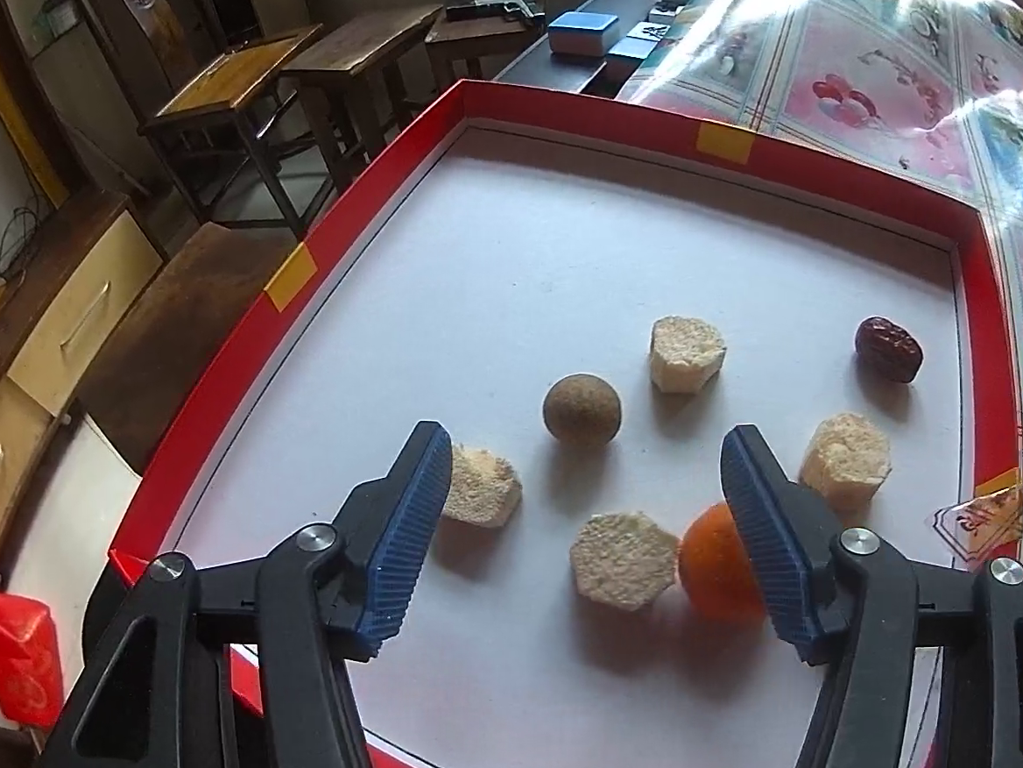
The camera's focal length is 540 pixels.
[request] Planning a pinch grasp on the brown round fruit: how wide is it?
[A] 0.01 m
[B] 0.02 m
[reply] B
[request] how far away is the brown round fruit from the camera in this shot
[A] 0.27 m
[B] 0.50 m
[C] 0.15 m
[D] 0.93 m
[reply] C
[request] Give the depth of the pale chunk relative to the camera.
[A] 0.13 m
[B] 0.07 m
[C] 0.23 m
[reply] A
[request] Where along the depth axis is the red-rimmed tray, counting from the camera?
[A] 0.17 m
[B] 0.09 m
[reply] A
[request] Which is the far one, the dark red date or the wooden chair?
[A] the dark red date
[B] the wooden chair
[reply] B
